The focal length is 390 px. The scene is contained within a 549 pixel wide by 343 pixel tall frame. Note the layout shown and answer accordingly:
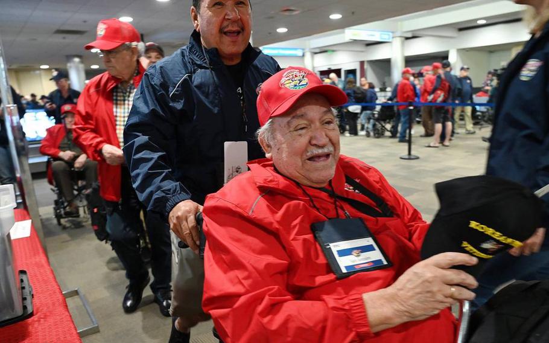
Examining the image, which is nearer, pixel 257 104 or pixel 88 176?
pixel 257 104

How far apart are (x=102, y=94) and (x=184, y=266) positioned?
163 centimetres

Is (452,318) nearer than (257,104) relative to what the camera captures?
Yes

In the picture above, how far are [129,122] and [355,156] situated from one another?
710 centimetres

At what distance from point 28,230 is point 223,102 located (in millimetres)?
1023

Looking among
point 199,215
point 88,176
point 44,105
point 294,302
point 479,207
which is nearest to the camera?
point 479,207

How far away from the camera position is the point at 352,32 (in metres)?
14.9

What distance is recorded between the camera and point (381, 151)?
858 centimetres

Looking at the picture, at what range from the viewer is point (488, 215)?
0.88m

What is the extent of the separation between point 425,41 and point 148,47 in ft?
60.5

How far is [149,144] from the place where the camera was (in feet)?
5.20

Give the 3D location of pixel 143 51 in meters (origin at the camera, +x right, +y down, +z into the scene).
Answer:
(-0.90, -0.82, 2.70)

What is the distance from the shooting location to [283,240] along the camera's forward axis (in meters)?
1.16

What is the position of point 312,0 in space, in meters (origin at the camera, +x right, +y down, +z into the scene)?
(0.85, -3.84, 8.91)

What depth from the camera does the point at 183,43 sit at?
573 inches

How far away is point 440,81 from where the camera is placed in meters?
8.72

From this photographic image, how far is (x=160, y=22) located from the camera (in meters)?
10.1

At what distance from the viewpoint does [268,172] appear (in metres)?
1.30

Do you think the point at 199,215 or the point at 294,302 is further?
the point at 199,215

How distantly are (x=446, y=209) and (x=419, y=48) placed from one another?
68.2ft

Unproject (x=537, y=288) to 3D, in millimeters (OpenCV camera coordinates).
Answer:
(697, 309, 1046)

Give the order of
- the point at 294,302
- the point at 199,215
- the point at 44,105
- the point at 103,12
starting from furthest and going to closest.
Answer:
1. the point at 103,12
2. the point at 44,105
3. the point at 199,215
4. the point at 294,302

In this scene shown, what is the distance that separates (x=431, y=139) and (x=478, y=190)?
9900 mm
